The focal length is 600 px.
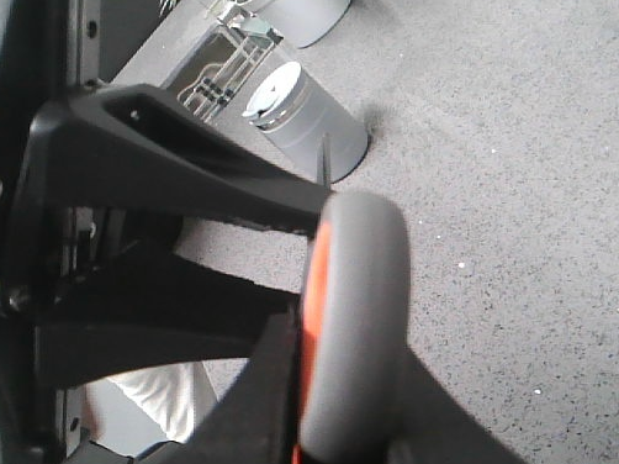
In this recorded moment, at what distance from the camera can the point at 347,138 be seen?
0.689 m

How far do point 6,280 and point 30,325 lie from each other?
0.75 inches

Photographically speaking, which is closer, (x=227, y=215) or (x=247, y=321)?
(x=227, y=215)

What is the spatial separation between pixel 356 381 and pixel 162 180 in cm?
10.2

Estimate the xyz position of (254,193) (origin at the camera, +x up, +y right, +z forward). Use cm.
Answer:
(1.0, -1.4, 15.7)

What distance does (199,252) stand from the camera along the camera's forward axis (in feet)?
2.916

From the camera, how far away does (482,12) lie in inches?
28.28

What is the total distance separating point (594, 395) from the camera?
0.369 metres

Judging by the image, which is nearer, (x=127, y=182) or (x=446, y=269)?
(x=127, y=182)

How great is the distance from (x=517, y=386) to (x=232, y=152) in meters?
0.305

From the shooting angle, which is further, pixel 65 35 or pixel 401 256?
pixel 65 35

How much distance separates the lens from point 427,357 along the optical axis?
0.474 meters

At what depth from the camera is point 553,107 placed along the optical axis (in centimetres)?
53.7

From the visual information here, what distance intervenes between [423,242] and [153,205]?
1.389 ft

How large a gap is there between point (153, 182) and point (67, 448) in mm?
98

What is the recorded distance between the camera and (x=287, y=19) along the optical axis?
3.358 feet

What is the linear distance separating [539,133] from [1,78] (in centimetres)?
47.8

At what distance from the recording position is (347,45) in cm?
95.4

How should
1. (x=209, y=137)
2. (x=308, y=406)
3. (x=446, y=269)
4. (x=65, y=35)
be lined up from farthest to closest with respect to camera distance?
(x=446, y=269) → (x=209, y=137) → (x=65, y=35) → (x=308, y=406)

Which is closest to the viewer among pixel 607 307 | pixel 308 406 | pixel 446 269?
pixel 308 406

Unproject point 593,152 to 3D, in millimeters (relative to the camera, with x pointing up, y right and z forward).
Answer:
(63, 227, 474)

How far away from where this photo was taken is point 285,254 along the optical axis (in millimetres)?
713

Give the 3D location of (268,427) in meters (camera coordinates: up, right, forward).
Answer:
(-0.024, -0.005, 0.078)
